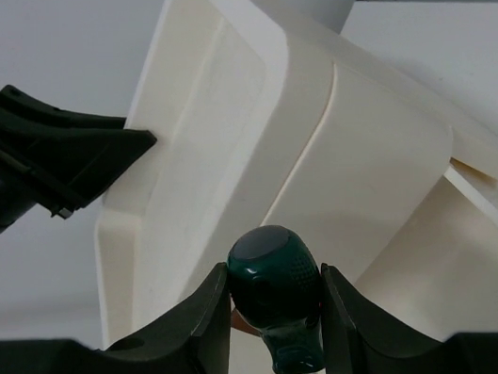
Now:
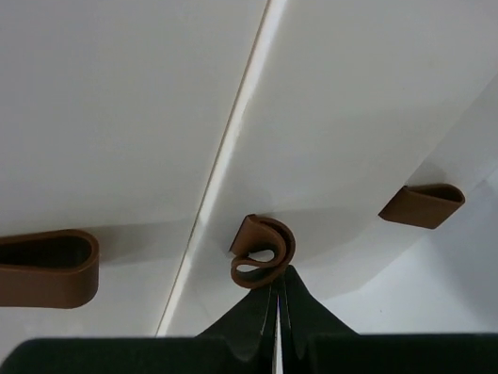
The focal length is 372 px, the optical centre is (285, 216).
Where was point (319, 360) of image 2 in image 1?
on the gripper
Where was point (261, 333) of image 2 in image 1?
on the gripper
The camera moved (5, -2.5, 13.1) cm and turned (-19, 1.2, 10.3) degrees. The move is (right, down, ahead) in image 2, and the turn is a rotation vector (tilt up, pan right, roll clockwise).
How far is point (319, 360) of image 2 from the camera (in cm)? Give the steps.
Match in image 1: it moves with the camera, so can't triangulate
Estimated depth ≈ 3.3 cm
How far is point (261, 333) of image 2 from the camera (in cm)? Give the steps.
Match in image 1: it moves with the camera, so can't triangulate
Estimated depth ≈ 7.9 cm
